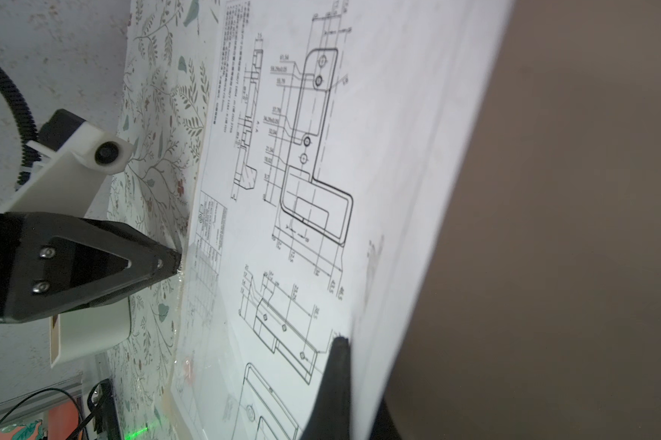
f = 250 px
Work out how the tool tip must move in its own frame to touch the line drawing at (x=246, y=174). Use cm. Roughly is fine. left 6 cm, up 4 cm, forward 8 cm
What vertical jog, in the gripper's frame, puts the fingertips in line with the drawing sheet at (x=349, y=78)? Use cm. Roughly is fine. up 9 cm
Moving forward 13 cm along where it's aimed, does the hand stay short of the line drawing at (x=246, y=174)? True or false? false
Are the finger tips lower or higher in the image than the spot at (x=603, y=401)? higher
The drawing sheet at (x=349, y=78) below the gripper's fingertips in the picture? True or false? false
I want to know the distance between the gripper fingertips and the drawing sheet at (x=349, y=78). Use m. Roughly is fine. 0.10 m
